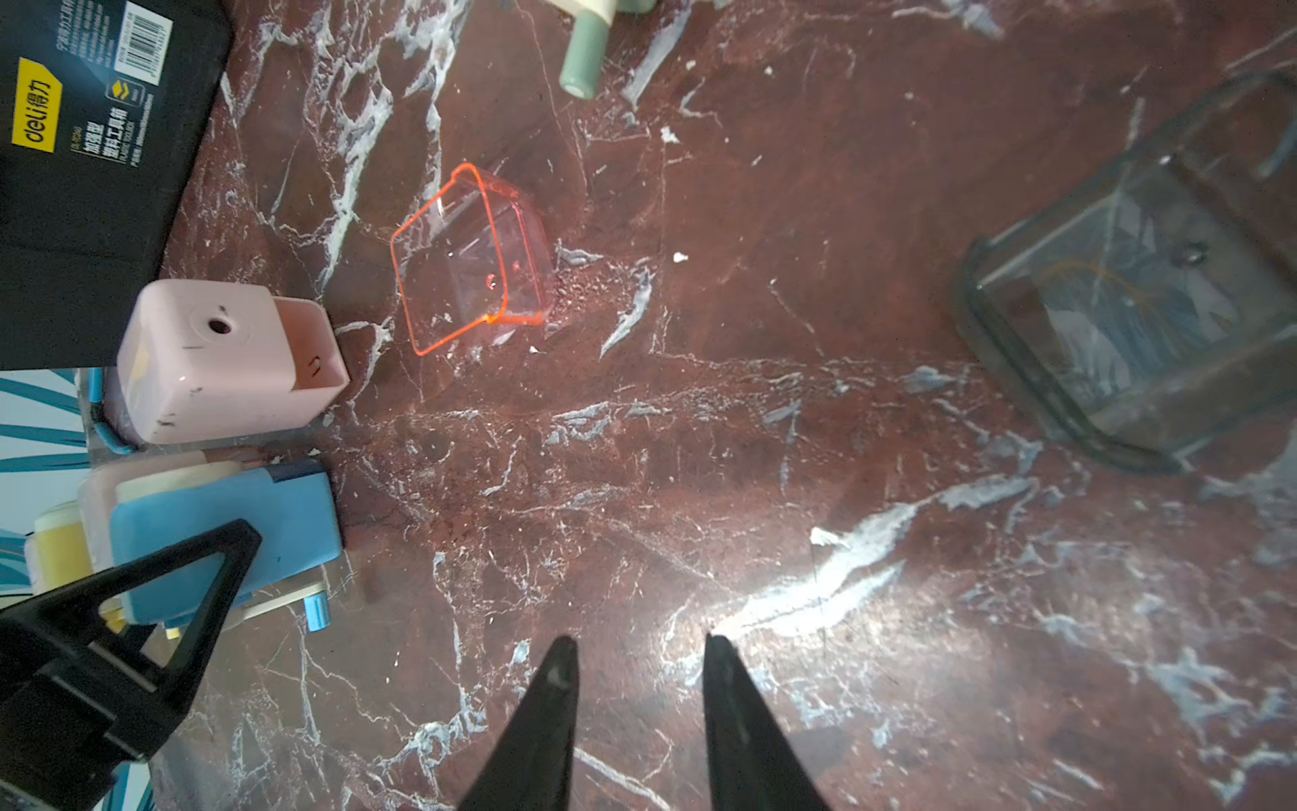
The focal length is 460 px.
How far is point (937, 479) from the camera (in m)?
0.131
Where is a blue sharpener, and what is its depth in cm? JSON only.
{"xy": [282, 520], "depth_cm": 25.4}
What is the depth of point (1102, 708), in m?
0.118
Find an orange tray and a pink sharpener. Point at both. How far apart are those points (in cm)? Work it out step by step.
Orange tray: pixel (470, 259), depth ≈ 21.3 cm
Pink sharpener: pixel (218, 364), depth ≈ 20.4 cm
Offset in the image plane ≈ 12.0 cm
Depth offset = 21.3 - 20.4 = 0.9 cm
Total distance = √(offset in the image plane² + depth offset²) = √(12.0² + 0.9²) = 12.0 cm
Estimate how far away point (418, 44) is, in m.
0.220
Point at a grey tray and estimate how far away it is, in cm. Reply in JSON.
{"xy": [1152, 281], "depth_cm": 10.8}
